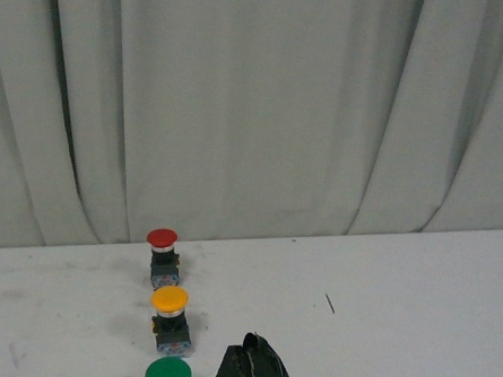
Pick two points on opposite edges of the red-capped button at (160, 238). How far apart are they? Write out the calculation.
Real size: about 3.6 cm
Edges: (147, 238), (176, 238)
Apparent size = 176 - 147 = 29 px
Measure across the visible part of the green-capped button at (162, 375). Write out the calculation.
Real size: about 3.7 cm
Edges: (145, 375), (190, 375)
Apparent size = 190 - 145 = 45 px
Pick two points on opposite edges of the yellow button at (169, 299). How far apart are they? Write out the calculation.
Real size: about 3.6 cm
Edges: (152, 299), (188, 299)
Apparent size = 188 - 152 = 36 px
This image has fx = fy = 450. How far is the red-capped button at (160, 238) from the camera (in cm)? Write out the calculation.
Distance from the camera = focal length * real size / apparent size = 450 * 3.6 / 29 = 55.9 cm
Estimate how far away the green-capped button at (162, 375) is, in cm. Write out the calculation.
Distance from the camera = focal length * real size / apparent size = 450 * 3.7 / 45 = 37.0 cm
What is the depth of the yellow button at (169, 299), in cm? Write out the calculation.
Distance from the camera = focal length * real size / apparent size = 450 * 3.6 / 36 = 45.0 cm
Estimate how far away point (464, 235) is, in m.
0.685
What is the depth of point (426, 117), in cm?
56.1
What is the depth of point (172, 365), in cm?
37.3
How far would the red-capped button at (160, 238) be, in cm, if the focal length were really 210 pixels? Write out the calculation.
Distance from the camera = focal length * real size / apparent size = 210 * 3.6 / 29 = 26.1 cm
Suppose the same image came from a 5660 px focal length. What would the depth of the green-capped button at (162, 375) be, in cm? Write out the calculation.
Distance from the camera = focal length * real size / apparent size = 5660 * 3.7 / 45 = 465.4 cm
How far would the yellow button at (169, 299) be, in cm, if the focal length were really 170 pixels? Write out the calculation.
Distance from the camera = focal length * real size / apparent size = 170 * 3.6 / 36 = 17.0 cm
